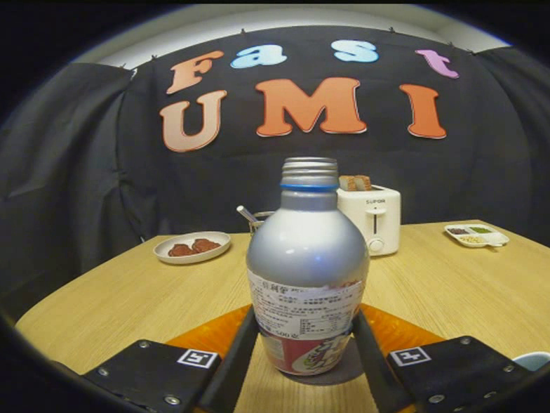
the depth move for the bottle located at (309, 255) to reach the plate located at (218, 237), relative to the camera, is farther
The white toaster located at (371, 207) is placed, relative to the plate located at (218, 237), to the right in this shot.
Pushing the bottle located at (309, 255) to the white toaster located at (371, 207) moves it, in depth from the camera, farther
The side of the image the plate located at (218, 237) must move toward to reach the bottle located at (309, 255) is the right.
